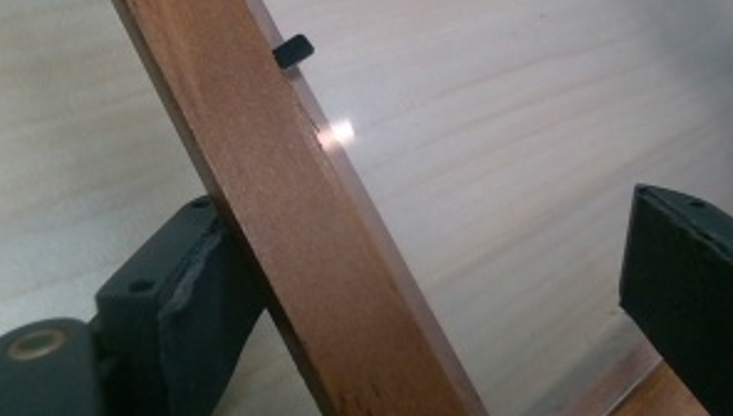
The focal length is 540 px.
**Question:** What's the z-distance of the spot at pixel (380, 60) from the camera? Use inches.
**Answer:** 6.8

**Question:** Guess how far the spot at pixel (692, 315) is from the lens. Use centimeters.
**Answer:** 8.1

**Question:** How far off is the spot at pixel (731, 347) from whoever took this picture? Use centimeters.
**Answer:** 7.3

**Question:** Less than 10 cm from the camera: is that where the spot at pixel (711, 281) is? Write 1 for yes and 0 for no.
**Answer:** 1

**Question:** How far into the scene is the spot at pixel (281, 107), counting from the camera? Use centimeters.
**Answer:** 8.8

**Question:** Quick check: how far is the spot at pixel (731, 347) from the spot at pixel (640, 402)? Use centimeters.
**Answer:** 4.3

